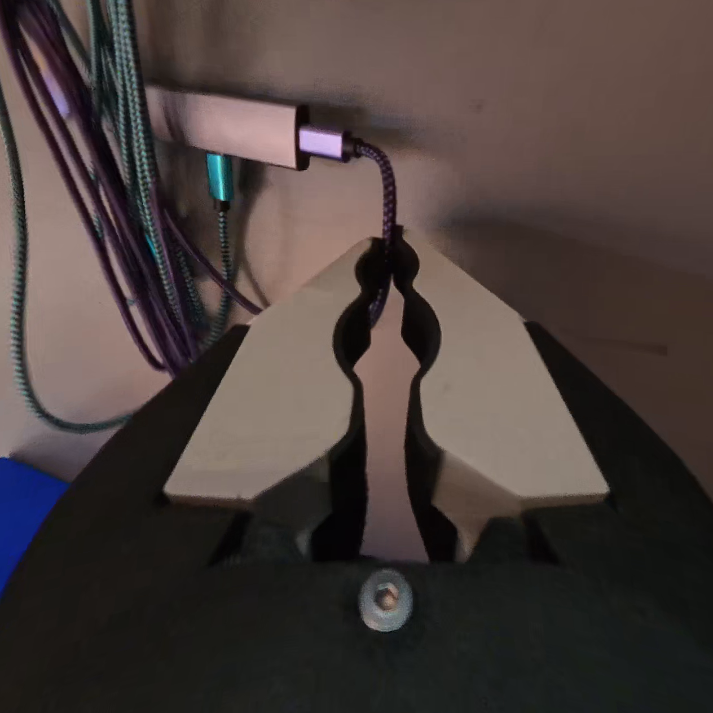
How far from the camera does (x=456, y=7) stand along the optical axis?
0.426 ft

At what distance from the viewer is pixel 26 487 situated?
289 mm

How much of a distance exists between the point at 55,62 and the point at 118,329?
0.409 ft

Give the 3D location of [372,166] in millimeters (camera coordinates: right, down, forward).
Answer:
(6, -73, 161)

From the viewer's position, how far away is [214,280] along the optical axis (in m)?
0.191

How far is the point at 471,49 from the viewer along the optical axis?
13.3 centimetres

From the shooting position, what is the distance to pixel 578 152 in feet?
0.439

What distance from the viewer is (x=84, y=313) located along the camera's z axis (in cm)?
24.6

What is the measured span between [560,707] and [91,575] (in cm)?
5.3

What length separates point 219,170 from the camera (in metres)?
0.168

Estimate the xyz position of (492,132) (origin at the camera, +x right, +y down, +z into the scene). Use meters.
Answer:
(0.047, -0.077, 0.141)

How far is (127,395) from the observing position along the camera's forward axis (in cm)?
25.5

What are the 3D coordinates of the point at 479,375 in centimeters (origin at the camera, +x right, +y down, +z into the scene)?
(2.3, 0.2, 8.3)

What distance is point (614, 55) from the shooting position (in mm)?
119
